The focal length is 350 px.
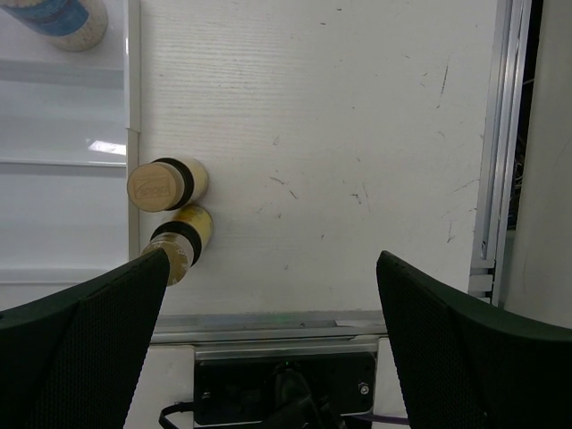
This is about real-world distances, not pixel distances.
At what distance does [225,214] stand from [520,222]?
1.228ft

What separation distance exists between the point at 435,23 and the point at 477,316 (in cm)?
37.6

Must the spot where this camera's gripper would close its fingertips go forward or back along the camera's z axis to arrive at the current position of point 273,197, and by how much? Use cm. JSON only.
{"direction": "forward", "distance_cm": 20.8}

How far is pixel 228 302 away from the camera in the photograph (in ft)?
1.197

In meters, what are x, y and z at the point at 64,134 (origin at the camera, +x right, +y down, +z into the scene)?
(-0.202, -0.078, 0.315)

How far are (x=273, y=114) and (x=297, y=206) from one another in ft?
0.309

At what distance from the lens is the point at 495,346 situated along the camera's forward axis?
0.066 metres

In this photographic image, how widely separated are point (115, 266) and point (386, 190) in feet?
0.940

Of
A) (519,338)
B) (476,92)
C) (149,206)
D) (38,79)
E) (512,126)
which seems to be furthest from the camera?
(512,126)

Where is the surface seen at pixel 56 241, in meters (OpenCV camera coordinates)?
(-0.217, 0.021, 0.327)

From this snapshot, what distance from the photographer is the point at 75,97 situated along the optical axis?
12.30 inches

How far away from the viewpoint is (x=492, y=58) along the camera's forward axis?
1.233ft

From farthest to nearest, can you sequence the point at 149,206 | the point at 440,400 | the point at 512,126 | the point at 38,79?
the point at 512,126 → the point at 38,79 → the point at 149,206 → the point at 440,400

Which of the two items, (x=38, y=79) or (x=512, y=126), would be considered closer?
(x=38, y=79)

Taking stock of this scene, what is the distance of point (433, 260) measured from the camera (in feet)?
1.296

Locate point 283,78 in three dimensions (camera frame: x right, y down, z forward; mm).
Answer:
(-2, -139, 343)

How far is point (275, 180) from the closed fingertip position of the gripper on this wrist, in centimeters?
21.4

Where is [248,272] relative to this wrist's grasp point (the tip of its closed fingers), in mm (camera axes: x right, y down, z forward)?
(-32, 38, 215)

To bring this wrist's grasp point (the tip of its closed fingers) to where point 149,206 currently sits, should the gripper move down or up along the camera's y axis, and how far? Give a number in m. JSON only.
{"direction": "up", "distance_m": 0.024}

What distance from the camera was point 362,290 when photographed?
0.386 metres

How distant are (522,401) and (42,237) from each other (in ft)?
1.240

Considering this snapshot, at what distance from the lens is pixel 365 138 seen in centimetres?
36.4

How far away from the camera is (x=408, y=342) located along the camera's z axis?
0.111 metres

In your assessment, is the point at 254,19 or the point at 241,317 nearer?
the point at 254,19

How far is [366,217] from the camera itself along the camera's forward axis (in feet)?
1.232

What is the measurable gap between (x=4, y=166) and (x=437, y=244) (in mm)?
439

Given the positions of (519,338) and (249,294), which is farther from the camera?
(249,294)
